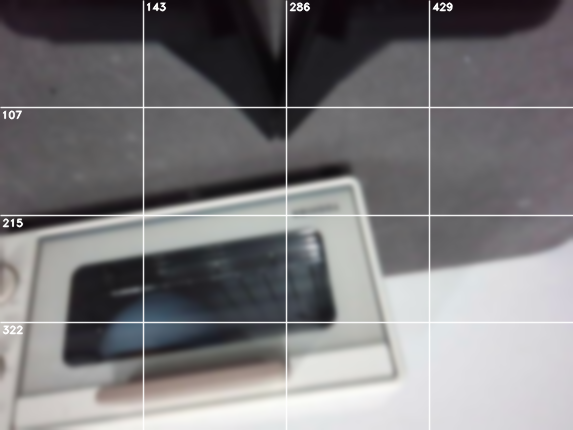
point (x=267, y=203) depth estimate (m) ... 0.395
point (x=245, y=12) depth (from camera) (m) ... 0.079
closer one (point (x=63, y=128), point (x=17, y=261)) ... point (x=63, y=128)
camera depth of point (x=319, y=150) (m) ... 0.396
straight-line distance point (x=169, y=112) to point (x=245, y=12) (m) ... 0.266
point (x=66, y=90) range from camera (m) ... 0.297
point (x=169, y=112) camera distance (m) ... 0.329
